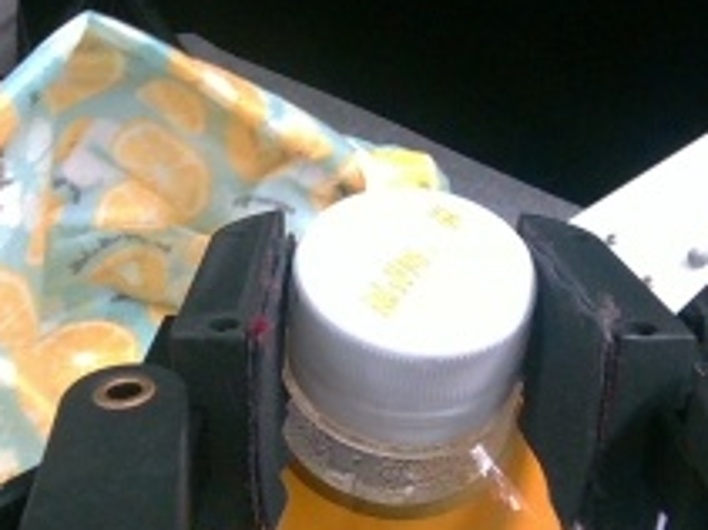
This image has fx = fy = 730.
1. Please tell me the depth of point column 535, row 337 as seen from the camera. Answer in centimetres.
9.4 centimetres.
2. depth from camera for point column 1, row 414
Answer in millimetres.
177 millimetres.
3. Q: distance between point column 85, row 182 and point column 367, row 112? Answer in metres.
1.211 metres.
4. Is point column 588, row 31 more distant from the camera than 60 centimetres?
Yes.
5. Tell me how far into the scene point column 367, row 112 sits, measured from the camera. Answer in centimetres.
148.9 centimetres.
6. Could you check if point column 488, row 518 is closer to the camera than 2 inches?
No.
